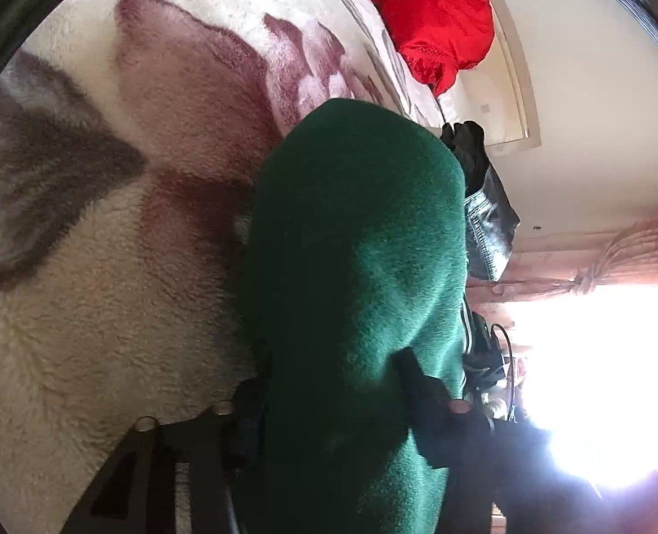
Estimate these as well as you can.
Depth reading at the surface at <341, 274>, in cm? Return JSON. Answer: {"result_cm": 9.8}
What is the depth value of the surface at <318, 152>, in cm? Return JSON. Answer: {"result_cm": 11.1}
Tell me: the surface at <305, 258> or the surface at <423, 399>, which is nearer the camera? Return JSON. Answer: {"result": "surface at <423, 399>"}
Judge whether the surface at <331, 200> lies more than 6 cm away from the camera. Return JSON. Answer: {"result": true}
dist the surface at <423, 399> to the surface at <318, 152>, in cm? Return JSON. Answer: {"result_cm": 10.4}
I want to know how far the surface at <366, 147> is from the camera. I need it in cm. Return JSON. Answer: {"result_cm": 11.0}
